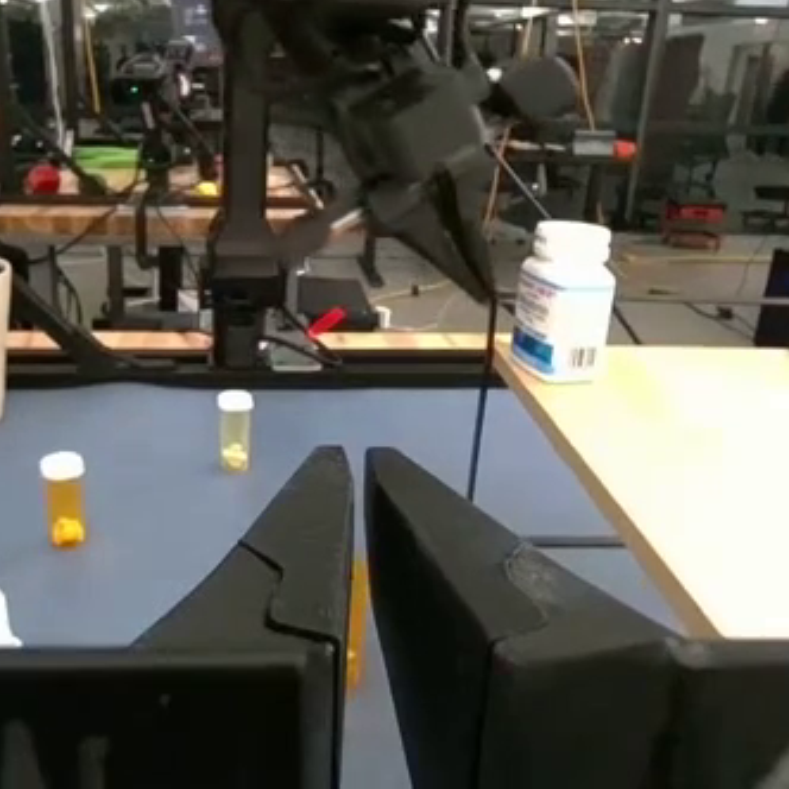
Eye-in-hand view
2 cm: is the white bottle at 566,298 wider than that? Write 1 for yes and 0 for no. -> 1
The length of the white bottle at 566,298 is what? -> It's 8.7 cm long.
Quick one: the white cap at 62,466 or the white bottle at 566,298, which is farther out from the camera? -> It would be the white cap.
